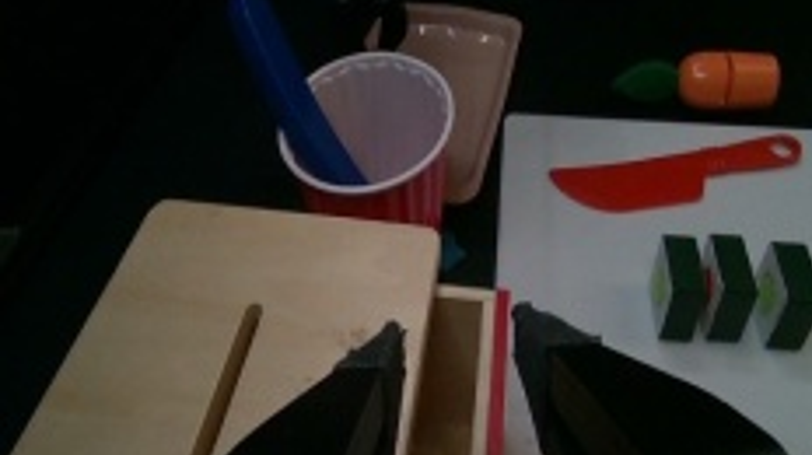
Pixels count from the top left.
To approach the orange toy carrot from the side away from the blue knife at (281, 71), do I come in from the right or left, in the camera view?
right

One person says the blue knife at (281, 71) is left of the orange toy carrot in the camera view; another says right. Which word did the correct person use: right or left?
left

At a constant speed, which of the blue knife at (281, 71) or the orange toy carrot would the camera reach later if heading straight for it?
the orange toy carrot

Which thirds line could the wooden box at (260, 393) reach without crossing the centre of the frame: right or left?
left

